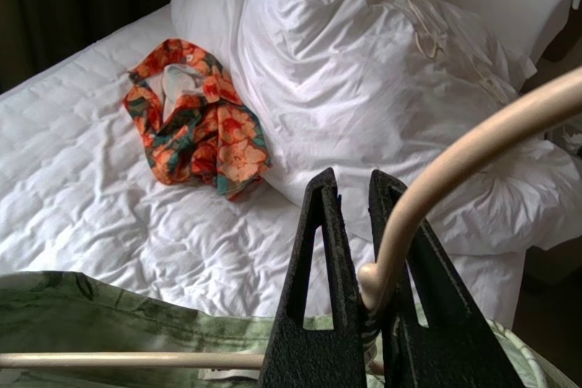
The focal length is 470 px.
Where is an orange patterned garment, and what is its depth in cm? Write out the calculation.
Position in the image: (205, 146)
Edge pixels: (146, 156), (237, 95)
Size in pixels = √((237 - 146)² + (156 - 95)²) = 110 px
Actual size ≈ 22.9 cm
Distance = focal length · actual size / size in pixels = 470 · 22.9 / 110 = 97.8 cm
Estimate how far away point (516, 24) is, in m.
1.212
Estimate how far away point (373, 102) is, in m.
0.878
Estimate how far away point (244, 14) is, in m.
1.031
